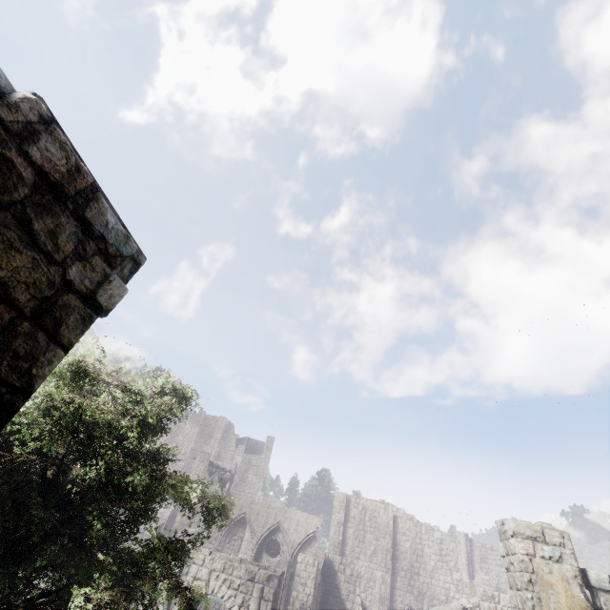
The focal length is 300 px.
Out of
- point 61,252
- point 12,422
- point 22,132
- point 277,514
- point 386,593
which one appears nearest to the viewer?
point 22,132

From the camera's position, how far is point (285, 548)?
32.3 meters

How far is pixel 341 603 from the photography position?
21797 millimetres

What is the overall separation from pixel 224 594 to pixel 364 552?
2152 centimetres

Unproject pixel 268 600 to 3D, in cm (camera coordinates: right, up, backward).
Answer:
(-182, -1471, -1516)

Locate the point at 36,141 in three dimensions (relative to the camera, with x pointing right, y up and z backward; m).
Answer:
(-1.59, 0.97, -1.81)

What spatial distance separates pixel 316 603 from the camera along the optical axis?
59.9 feet

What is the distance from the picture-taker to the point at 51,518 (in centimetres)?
614

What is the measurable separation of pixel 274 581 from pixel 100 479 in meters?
14.5

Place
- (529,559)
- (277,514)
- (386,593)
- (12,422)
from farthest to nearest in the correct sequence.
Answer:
(277,514) > (386,593) > (529,559) > (12,422)

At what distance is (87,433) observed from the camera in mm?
5910

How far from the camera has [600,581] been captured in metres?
7.53

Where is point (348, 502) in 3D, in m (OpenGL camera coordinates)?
(4.85, -22.13, -34.12)

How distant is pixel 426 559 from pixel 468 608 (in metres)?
20.2

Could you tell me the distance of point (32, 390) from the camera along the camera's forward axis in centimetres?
188

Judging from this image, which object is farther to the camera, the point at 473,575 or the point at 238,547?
the point at 473,575

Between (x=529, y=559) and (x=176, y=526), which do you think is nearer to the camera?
(x=529, y=559)

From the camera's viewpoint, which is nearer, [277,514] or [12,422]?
[12,422]

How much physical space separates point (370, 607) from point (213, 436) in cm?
3704

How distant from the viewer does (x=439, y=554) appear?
30.0 metres

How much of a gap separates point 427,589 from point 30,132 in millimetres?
40654

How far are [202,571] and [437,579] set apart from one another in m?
25.0

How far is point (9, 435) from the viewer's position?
6.82 m
